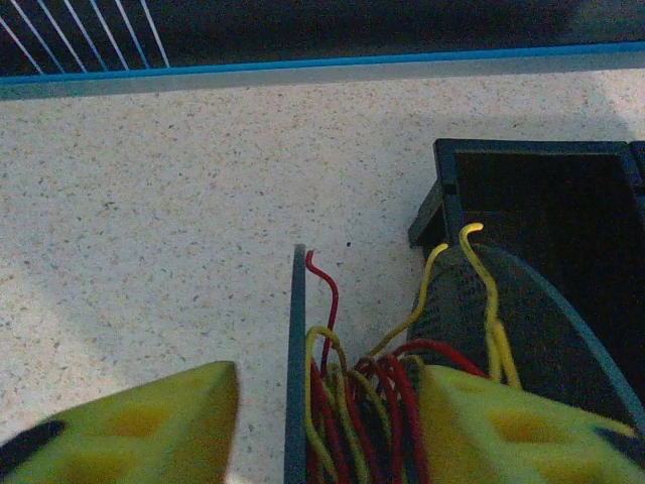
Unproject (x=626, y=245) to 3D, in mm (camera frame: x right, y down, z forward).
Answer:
(176, 2, 225)

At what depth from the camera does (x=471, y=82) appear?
34.9 cm

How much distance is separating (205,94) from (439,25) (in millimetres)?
219

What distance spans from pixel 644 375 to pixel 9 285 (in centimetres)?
39.8

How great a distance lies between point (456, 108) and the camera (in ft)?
1.107

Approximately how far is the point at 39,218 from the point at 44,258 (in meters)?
0.033

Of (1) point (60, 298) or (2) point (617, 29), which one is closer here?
(1) point (60, 298)

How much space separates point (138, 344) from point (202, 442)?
0.212 metres

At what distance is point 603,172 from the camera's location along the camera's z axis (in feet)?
0.791

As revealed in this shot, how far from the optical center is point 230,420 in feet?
0.292

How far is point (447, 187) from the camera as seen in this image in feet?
0.715

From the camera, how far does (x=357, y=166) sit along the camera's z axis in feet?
1.023

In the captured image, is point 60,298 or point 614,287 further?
point 60,298

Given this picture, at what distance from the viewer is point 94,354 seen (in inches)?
9.93

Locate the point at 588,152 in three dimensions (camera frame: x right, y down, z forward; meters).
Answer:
(0.159, -0.053, 0.232)

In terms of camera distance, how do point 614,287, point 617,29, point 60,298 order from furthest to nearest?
point 617,29
point 60,298
point 614,287

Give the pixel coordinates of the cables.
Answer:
(358, 398)

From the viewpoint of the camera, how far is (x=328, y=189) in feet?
0.996
